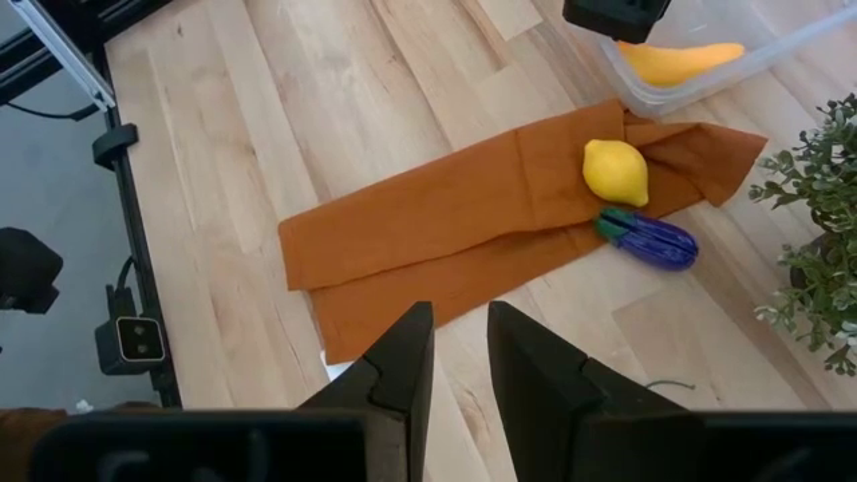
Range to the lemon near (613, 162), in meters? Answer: 0.329 m.
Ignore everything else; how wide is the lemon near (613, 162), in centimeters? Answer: 4.6 cm.
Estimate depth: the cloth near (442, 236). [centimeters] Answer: 37.7 cm.
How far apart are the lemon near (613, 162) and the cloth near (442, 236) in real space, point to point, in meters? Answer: 0.148 m.
